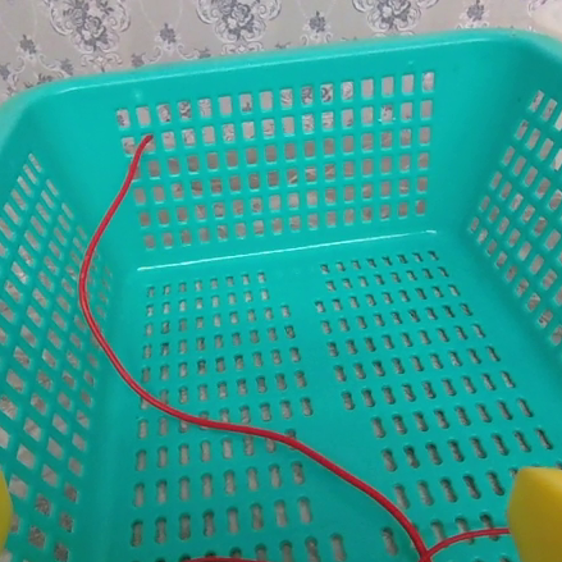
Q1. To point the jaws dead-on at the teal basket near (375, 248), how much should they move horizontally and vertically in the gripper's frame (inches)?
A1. 2.7 to the right and 0.9 down

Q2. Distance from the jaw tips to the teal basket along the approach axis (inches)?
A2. 8.2

